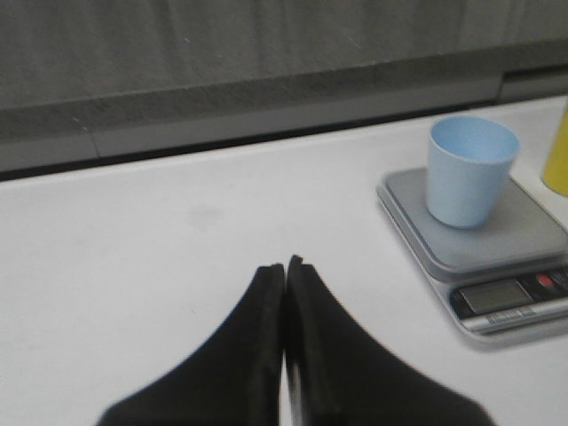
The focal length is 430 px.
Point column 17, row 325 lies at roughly 0.39 metres from the camera.
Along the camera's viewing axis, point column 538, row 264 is 0.40 metres out.
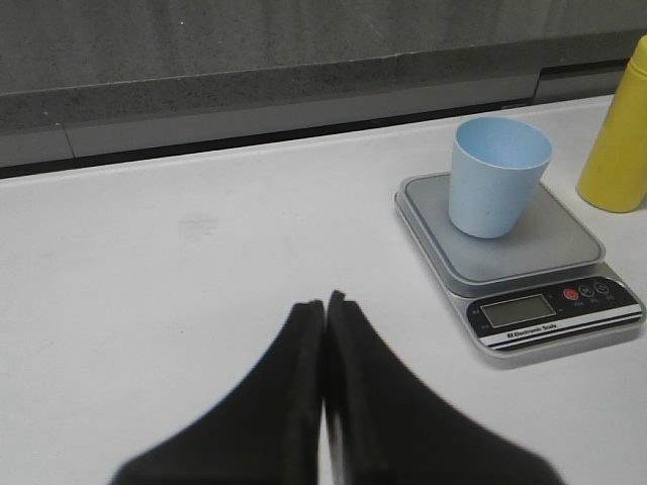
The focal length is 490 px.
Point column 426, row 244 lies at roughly 0.44 metres from the camera.
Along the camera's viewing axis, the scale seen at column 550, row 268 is 0.41 metres out.
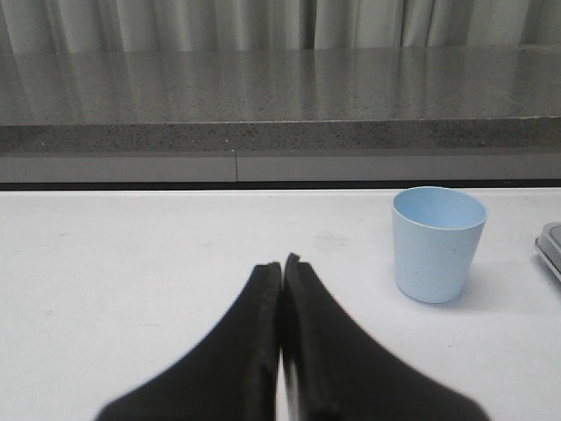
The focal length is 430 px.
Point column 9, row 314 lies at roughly 0.38 metres from the camera.
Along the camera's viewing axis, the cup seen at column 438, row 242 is 0.34 metres out.
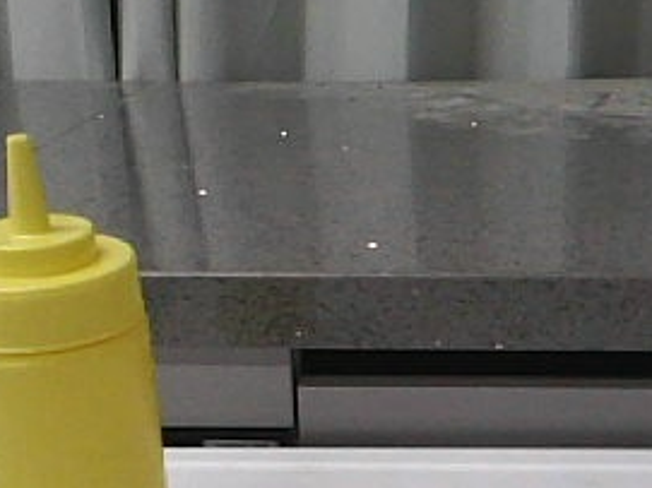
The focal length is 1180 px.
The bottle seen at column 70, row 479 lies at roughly 0.37 metres from the camera.
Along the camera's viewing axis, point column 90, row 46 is 1.19 metres out.
